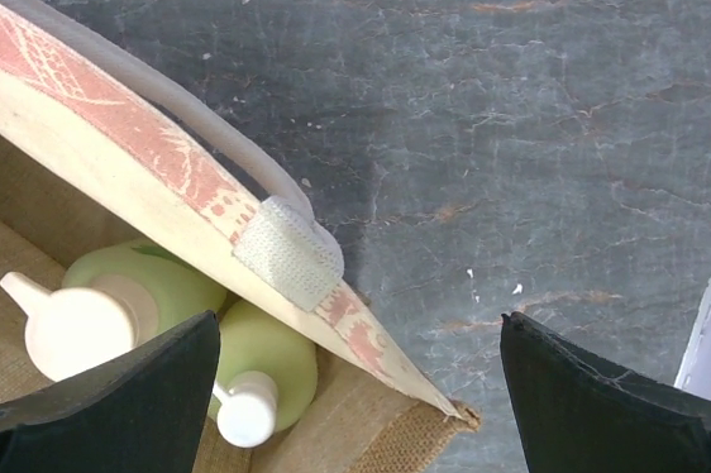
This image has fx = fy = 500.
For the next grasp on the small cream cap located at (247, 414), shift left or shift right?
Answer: left
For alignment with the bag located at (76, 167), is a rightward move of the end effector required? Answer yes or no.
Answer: No
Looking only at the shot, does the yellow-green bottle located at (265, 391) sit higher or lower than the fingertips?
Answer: Lower
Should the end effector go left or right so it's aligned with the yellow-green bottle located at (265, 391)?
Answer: left
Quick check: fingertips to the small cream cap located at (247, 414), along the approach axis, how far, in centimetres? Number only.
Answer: 2.3
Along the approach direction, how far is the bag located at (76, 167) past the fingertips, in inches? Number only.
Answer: 3.4
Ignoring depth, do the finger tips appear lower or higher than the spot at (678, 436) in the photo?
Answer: Higher
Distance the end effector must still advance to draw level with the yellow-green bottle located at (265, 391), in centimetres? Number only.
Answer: 3.8
